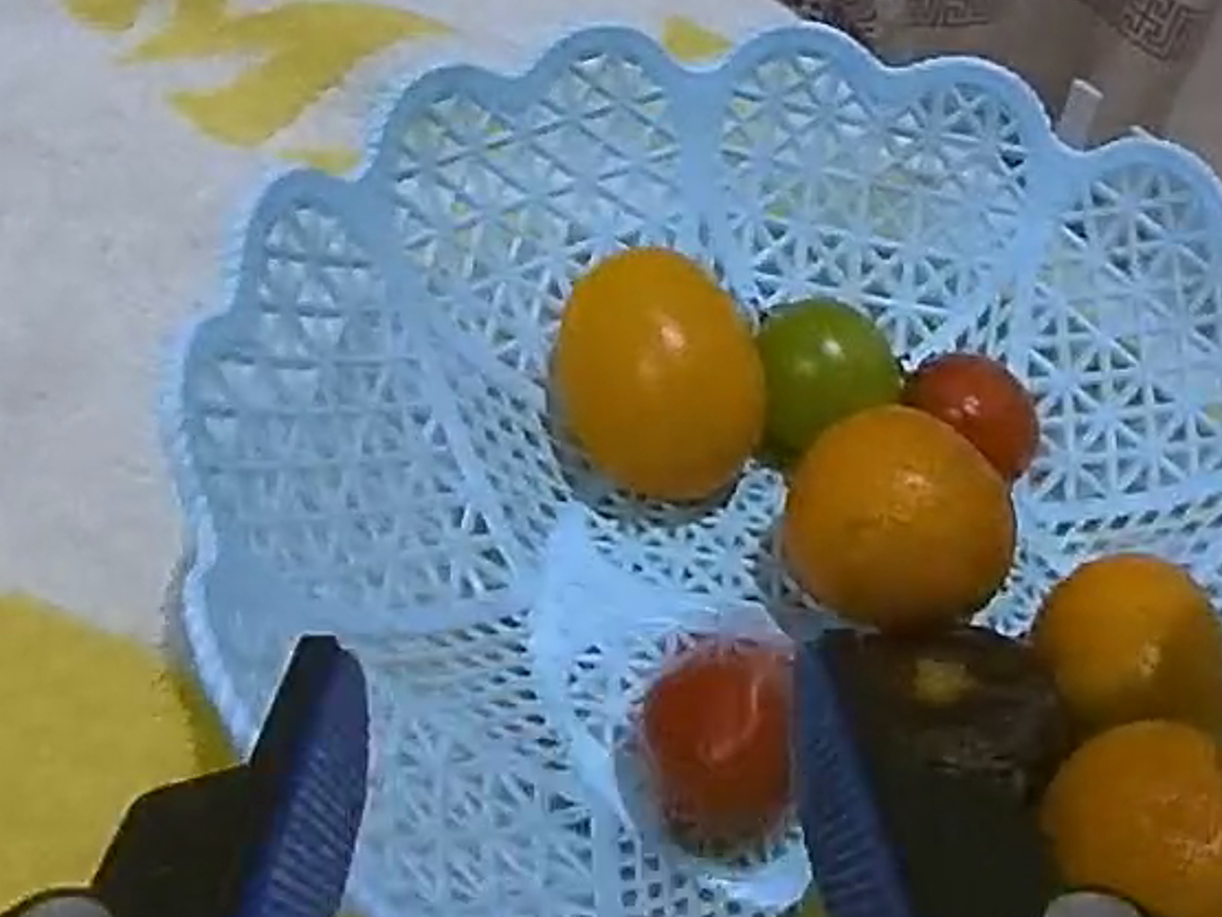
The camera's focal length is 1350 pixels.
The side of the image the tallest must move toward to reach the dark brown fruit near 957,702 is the right.
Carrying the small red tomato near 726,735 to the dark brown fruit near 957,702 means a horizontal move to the right in the frame.
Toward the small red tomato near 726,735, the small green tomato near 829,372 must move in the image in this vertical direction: down.
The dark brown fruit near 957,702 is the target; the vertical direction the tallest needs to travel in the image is down.
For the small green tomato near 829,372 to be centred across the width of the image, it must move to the left.
